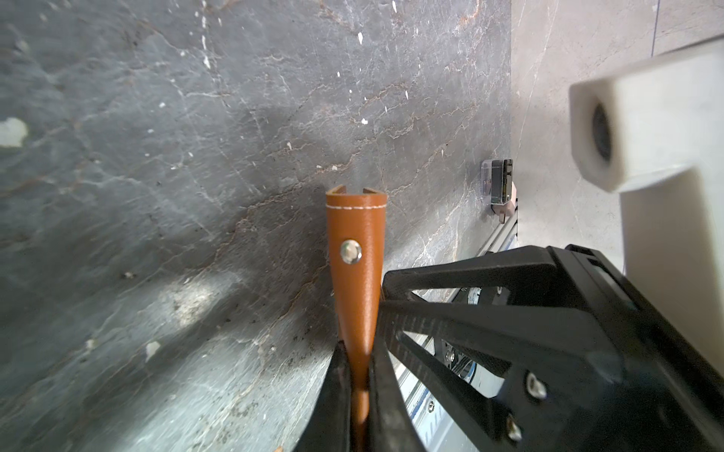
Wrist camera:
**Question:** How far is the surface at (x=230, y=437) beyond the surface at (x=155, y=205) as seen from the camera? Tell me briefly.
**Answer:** About 25 mm further away.

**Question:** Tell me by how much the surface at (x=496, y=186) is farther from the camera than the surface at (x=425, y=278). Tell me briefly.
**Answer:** The gap is 220 mm.

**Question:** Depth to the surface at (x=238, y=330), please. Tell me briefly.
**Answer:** About 114 mm.

